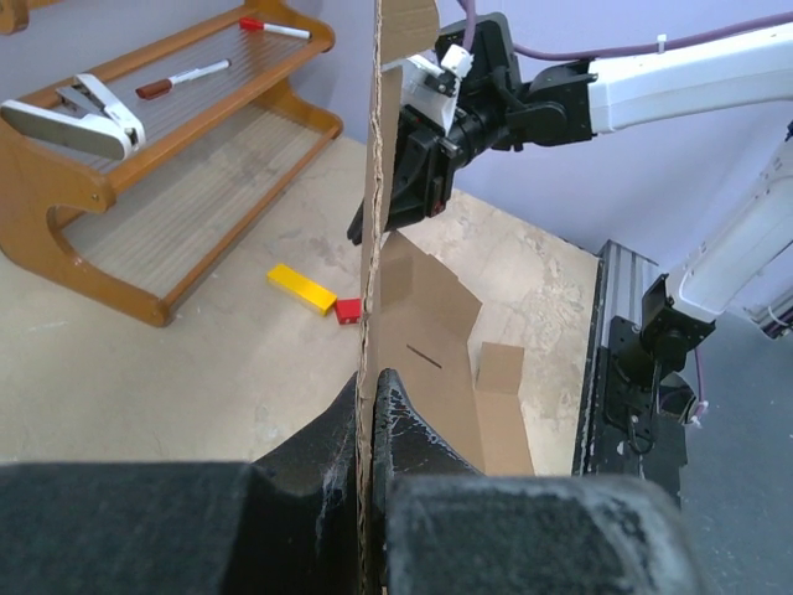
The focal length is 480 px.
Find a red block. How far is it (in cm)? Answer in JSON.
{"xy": [348, 309], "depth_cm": 59.0}
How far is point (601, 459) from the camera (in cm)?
56.0
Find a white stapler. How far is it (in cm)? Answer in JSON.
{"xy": [108, 130], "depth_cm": 42.3}
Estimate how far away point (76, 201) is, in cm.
41.4
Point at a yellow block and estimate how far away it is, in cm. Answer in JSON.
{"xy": [310, 291], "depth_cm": 59.0}
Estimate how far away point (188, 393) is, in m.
0.478
